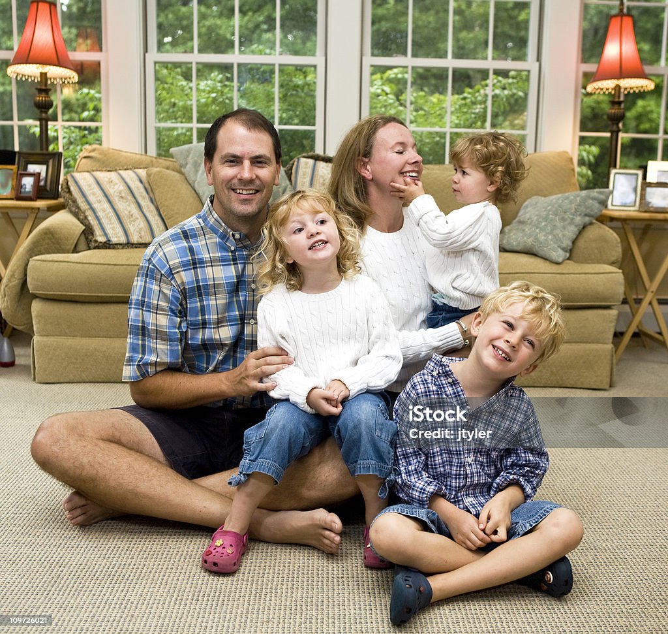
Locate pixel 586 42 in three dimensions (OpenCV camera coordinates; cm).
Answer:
(153, -166, 461)

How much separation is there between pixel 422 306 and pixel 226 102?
2971 millimetres

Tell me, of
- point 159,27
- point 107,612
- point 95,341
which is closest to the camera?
point 107,612

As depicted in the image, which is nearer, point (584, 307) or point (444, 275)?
point (444, 275)

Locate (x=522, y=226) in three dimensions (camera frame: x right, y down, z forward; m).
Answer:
(0.92, -0.44, 3.71)

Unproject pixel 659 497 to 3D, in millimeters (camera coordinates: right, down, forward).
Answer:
(958, 530, 2240)

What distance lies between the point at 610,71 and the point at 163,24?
8.56 ft

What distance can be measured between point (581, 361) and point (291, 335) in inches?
77.7

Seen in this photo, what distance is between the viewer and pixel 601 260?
3.56 meters

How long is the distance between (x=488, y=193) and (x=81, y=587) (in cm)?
150

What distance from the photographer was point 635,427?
2910mm

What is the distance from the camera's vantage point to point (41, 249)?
3.40 meters

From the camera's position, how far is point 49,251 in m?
3.42

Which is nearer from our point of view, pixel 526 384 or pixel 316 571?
pixel 316 571

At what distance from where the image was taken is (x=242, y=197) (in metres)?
1.98

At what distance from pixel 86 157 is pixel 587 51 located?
300cm

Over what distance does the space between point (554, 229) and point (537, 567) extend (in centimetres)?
225

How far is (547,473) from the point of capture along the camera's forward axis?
2.42 metres

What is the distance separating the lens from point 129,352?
196 centimetres

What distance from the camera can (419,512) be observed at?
1.68 m

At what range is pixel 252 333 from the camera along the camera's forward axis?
204 centimetres

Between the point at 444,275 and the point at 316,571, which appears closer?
the point at 316,571

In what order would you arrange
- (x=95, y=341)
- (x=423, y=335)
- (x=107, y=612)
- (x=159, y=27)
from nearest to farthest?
1. (x=107, y=612)
2. (x=423, y=335)
3. (x=95, y=341)
4. (x=159, y=27)
